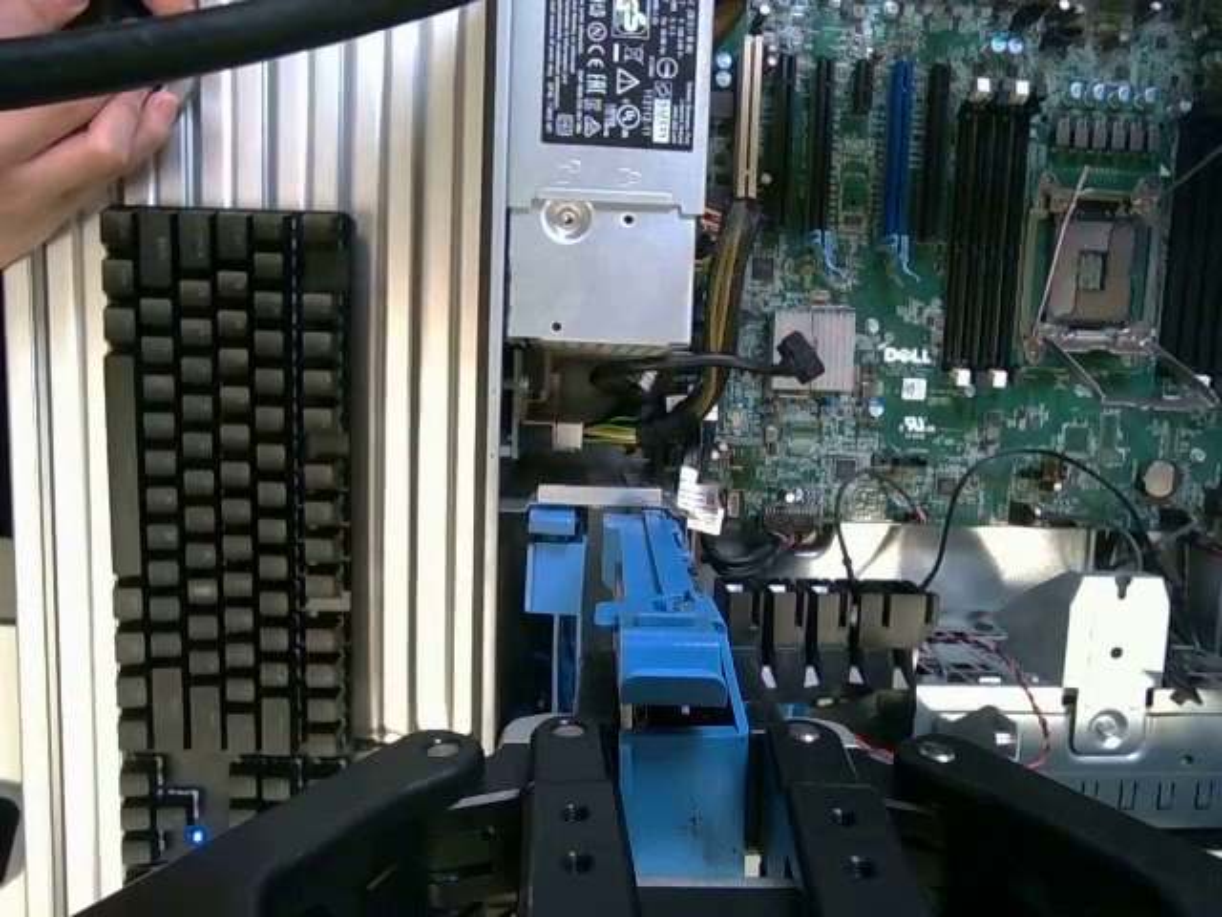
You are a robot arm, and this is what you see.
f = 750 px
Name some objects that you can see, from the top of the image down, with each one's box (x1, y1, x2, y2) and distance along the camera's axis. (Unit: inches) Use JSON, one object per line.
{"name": "green motherboard", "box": [712, 0, 1222, 523], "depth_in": 15.9}
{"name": "silver power supply", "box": [508, 0, 714, 355], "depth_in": 9.7}
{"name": "black keyboard", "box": [101, 208, 353, 877], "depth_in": 14.9}

